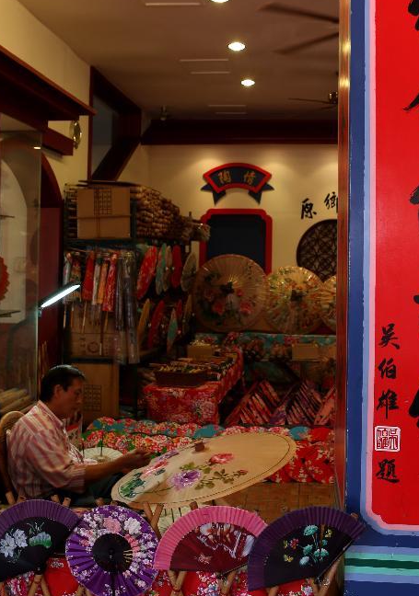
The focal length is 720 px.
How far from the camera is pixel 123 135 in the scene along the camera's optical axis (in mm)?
9400

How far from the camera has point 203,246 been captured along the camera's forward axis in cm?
1013

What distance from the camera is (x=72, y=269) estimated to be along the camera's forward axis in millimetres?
6535

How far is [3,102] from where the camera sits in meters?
3.82

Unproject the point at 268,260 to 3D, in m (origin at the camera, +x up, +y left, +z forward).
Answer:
(0.52, -0.82, 9.97)

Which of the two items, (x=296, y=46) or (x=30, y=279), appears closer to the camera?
(x=30, y=279)

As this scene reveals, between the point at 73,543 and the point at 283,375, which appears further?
the point at 283,375

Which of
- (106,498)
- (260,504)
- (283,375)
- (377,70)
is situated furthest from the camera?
(283,375)

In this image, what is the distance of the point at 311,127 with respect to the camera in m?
9.74

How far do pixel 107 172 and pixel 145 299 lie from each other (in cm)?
219

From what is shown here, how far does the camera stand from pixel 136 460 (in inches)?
137

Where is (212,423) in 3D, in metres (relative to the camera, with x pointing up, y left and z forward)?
(-1.19, -0.03, 6.80)

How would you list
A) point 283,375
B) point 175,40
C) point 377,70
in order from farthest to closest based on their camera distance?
1. point 283,375
2. point 175,40
3. point 377,70

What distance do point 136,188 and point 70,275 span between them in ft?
3.37

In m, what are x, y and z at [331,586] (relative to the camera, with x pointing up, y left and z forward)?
(-0.94, -0.39, 2.31)

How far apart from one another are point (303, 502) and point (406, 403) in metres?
2.92

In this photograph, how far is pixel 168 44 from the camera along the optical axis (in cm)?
665

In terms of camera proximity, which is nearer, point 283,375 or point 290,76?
point 290,76

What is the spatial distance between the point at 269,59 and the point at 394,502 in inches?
223

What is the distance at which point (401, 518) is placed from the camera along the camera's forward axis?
7.20ft

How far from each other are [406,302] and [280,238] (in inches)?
309

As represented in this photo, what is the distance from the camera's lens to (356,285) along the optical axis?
2.20 meters

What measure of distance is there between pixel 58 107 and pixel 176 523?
2839 millimetres
